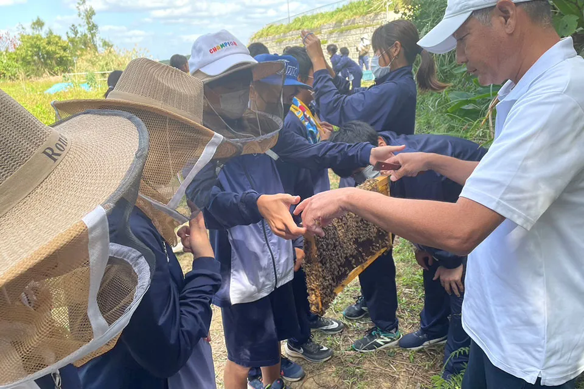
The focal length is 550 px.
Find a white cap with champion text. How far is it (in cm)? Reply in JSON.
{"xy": [218, 53], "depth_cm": 153.6}
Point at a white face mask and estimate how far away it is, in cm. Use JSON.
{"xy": [380, 68], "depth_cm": 212.1}
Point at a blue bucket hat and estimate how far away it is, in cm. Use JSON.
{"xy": [288, 70], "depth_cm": 198.1}
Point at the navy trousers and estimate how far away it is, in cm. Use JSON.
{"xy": [443, 323], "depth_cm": 195.3}
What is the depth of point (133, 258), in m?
0.956
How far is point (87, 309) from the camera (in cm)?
90.3
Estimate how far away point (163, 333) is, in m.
1.086
